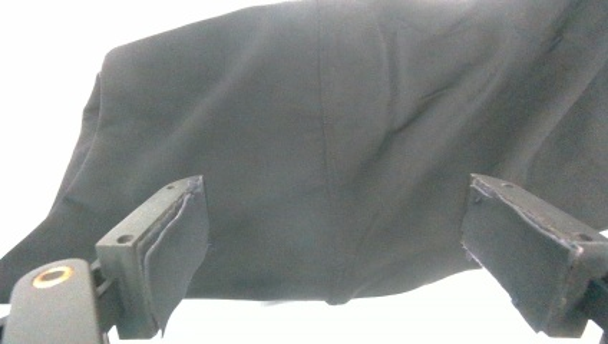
1. Less than 0.3 metres between the lens and the spot at pixel x=448, y=85?
yes
2. Guess how far the spot at pixel x=169, y=36 is from the lens. Report lengths in meters. Reply in plain English.
Relative to the camera, the spot at pixel x=169, y=36 sits at a depth of 0.175 metres.
3. Report the depth value at the spot at pixel x=456, y=118. Report lengths in meters. Reply in plain English.
Along the camera's viewing axis, the spot at pixel x=456, y=118 is 0.181 metres out.
